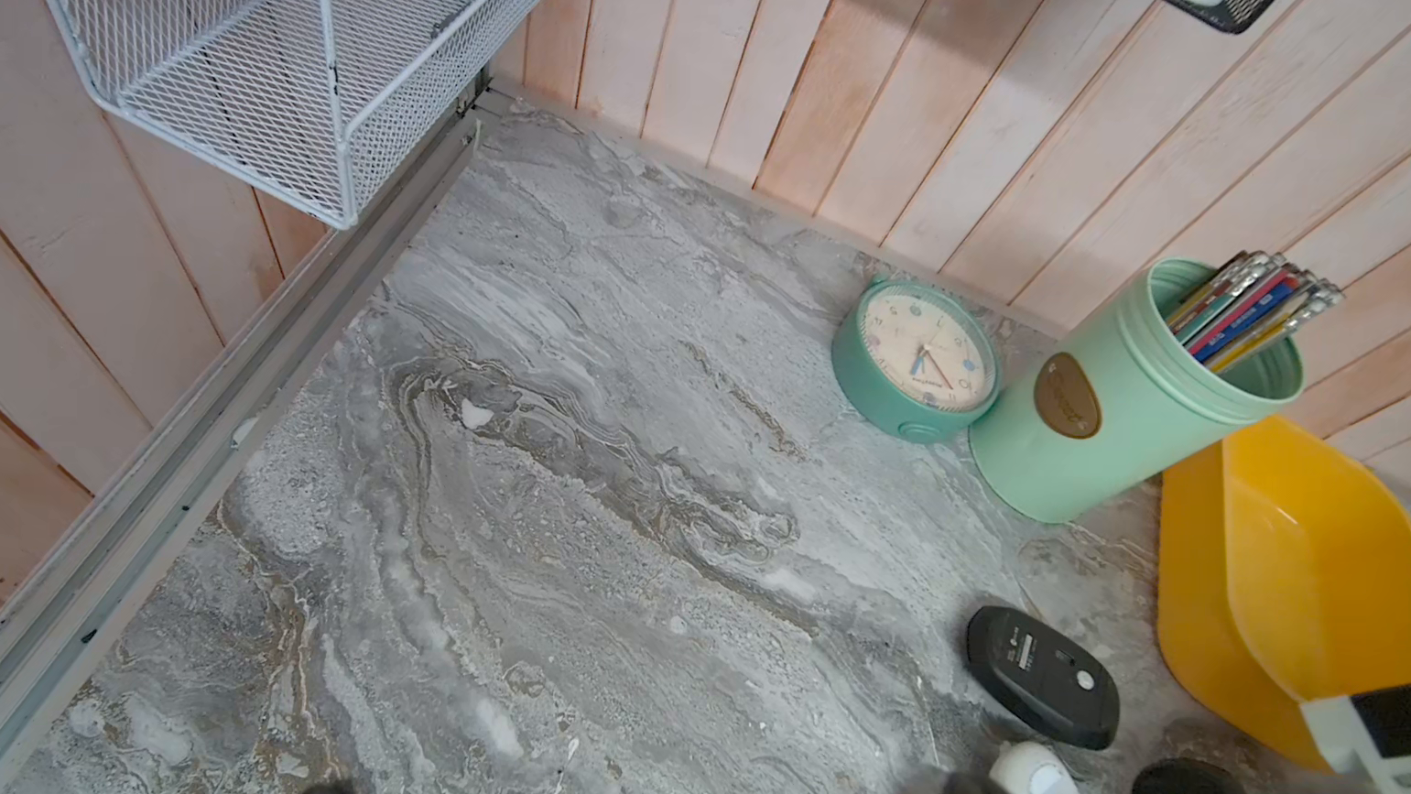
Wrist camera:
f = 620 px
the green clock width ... 11.8 cm.
